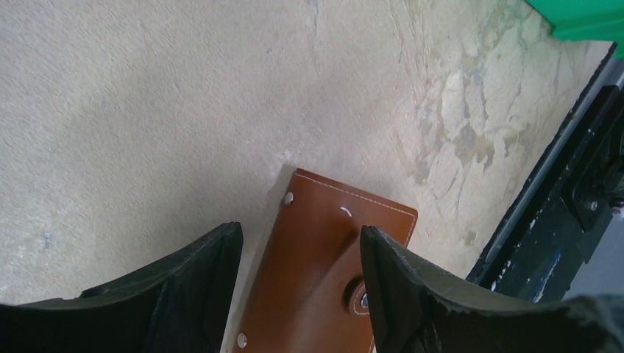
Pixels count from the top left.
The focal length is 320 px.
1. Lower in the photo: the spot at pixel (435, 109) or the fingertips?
The fingertips
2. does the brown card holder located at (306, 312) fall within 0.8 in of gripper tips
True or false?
False
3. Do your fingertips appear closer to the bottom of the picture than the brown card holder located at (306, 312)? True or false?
False
